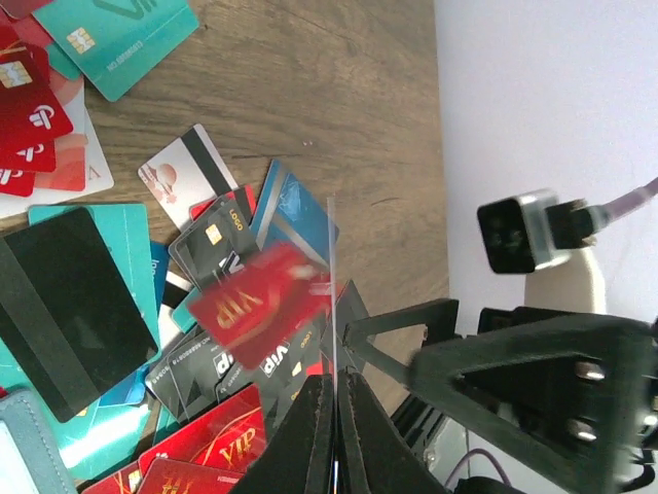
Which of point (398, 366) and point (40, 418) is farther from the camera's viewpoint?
point (398, 366)

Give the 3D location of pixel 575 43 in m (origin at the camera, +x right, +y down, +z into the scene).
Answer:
(0.331, -0.282, 0.544)

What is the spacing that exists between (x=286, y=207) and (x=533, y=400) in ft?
0.69

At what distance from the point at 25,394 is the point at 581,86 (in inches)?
26.41

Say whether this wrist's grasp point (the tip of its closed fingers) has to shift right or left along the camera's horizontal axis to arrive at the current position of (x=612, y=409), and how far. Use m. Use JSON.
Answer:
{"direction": "right", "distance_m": 0.096}

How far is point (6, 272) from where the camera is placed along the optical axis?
16.4 cm

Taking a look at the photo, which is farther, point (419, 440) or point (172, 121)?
point (419, 440)

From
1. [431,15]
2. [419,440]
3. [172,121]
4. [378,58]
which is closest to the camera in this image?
[172,121]

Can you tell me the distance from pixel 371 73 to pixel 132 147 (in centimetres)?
29.0

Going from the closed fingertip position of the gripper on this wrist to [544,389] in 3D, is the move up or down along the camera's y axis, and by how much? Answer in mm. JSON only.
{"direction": "down", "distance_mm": 20}

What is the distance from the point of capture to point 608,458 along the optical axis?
0.449 feet

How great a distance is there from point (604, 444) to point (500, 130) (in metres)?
0.56

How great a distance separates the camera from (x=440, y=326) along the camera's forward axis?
252 millimetres

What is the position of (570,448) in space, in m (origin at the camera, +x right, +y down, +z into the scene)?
(0.085, 0.071, 0.143)

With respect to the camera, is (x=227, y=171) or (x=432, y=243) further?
(x=432, y=243)

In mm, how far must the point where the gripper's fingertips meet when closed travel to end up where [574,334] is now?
99

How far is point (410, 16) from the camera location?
1.645 feet

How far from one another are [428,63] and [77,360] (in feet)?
1.78

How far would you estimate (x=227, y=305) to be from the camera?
245 millimetres

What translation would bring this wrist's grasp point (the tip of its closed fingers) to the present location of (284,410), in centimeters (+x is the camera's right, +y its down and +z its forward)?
(-3.8, 8.7, 21.2)

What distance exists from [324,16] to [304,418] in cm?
36.5

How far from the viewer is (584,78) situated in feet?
1.79

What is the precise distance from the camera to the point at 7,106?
162 mm

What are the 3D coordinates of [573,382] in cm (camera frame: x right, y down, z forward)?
(9.0, 4.9, 14.9)

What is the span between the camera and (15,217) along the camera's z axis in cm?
16.7

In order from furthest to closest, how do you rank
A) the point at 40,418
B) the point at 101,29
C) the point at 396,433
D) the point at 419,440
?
the point at 419,440, the point at 101,29, the point at 40,418, the point at 396,433

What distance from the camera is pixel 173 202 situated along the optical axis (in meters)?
0.23
